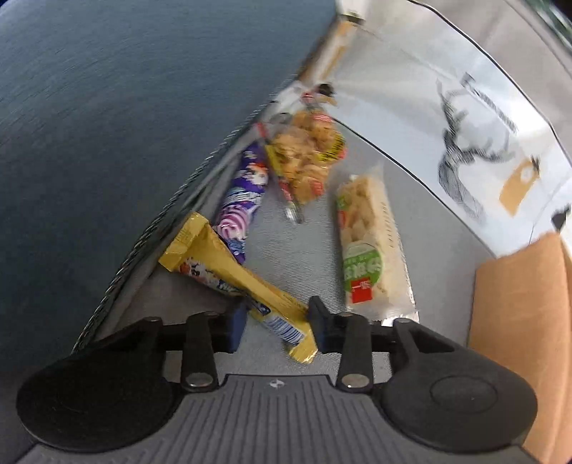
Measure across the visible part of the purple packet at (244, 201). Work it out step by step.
Real size ~ 2.6 cm
Endpoints: (225, 196), (258, 206)
Size in the image = sqrt((258 - 225)**2 + (206 - 196)**2) = 34 px
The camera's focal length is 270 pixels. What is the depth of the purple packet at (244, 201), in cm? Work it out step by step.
Depth = focal length * real size / size in the image = 270 * 2.6 / 34 = 20.6 cm
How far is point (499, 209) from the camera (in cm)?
35.4
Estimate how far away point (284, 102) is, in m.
0.270
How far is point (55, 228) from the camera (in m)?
0.062
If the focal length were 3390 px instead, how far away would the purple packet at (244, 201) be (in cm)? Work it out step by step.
Depth = focal length * real size / size in the image = 3390 * 2.6 / 34 = 259.2 cm
